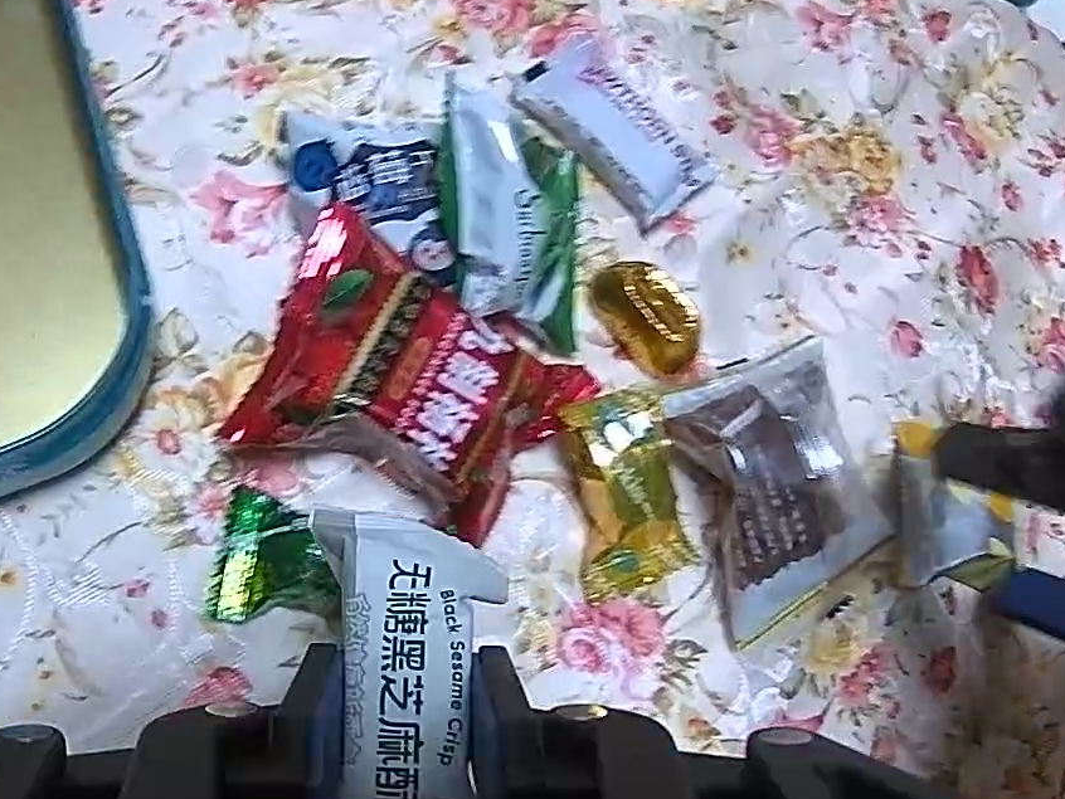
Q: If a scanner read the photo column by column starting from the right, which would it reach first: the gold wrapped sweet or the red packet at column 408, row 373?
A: the gold wrapped sweet
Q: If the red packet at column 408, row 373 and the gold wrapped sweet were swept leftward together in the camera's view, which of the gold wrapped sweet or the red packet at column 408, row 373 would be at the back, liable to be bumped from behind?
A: the gold wrapped sweet
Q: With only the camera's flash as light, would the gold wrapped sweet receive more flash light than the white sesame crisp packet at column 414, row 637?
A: no
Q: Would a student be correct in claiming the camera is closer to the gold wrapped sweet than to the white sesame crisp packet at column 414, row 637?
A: no
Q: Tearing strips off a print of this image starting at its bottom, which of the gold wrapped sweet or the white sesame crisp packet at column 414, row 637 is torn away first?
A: the white sesame crisp packet
